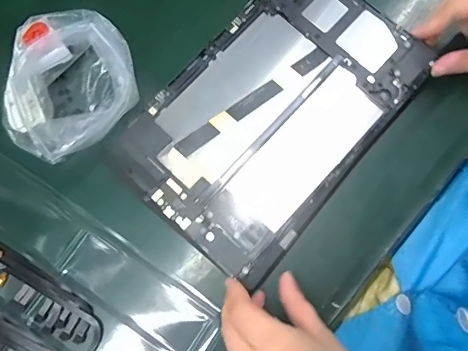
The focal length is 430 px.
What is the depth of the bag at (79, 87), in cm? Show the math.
Opposite edges: (58, 11), (58, 162)
True span: about 12.4 cm
Apparent span = 162 - 11 = 151 px
Depth = focal length * true span / apparent span = 430 * 12.4 / 151 = 35.3 cm
